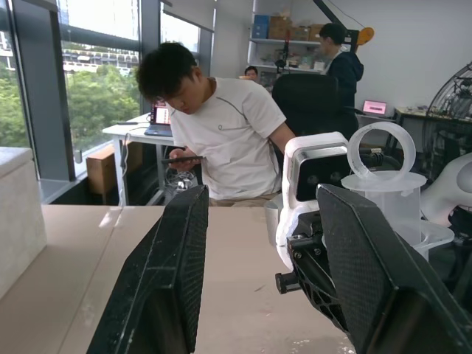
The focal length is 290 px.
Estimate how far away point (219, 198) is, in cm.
115.4
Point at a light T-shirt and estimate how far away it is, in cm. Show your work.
Pixel: (228, 132)
Endpoints: (209, 99), (271, 192)
Apparent span = √((271 − 209)² + (192 − 99)²) = 112 px
Physical span ≈ 42.3 cm
Distance = focal length × physical span / apparent span = 290 × 42.3 / 112 = 109.5 cm
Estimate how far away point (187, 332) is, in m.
0.066
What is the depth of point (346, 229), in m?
0.077
